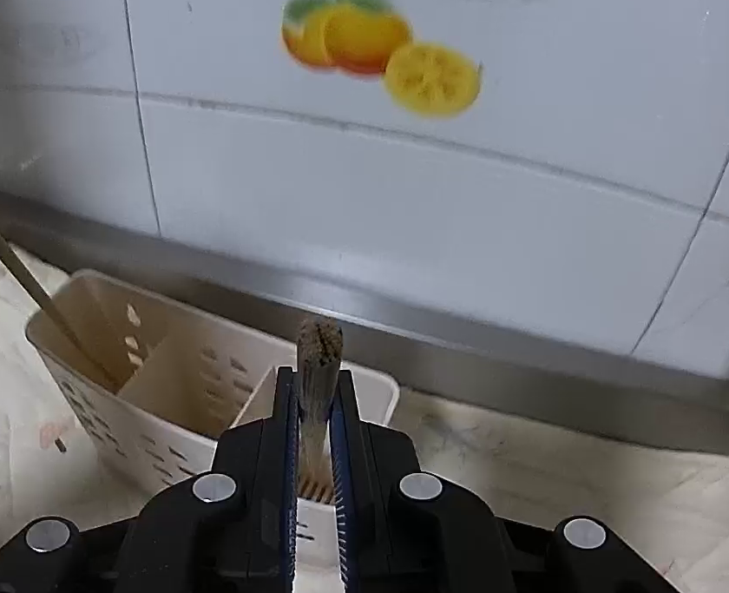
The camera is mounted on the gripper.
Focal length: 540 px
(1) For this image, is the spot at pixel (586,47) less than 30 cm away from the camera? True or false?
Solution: true
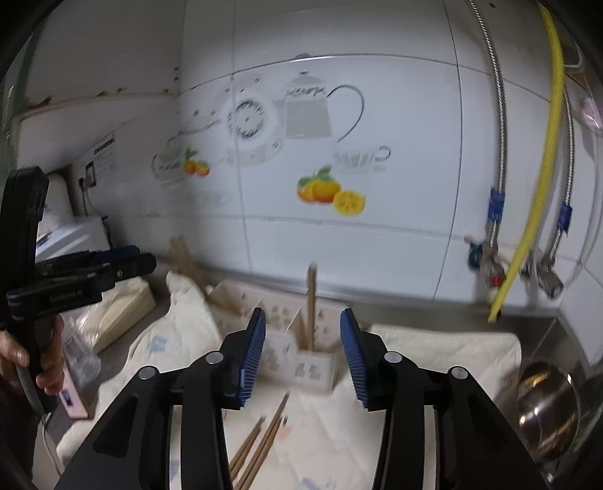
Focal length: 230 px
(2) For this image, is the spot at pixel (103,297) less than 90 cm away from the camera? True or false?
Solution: true
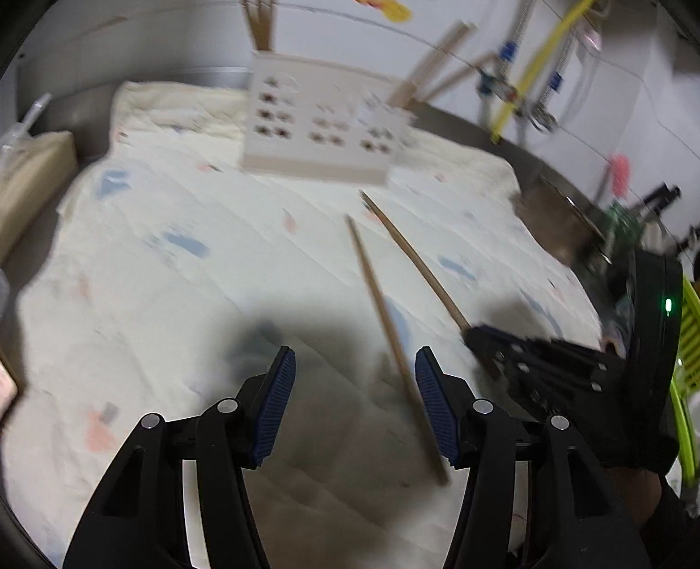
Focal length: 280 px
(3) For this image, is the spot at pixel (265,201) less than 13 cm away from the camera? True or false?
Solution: false
